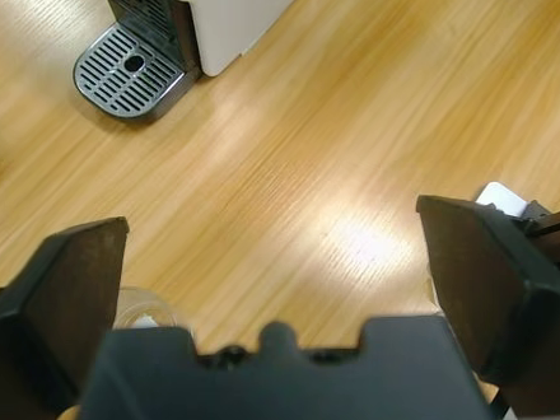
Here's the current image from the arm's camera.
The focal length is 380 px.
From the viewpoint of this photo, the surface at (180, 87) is 36.5 centimeters away.
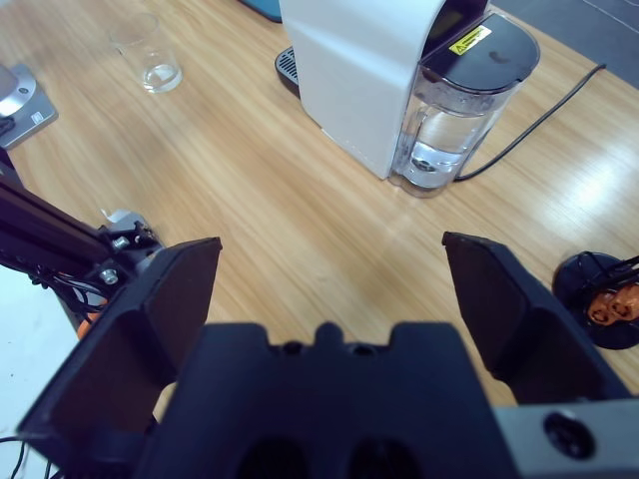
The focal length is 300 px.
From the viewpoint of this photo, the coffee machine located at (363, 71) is 29.0 centimeters away.
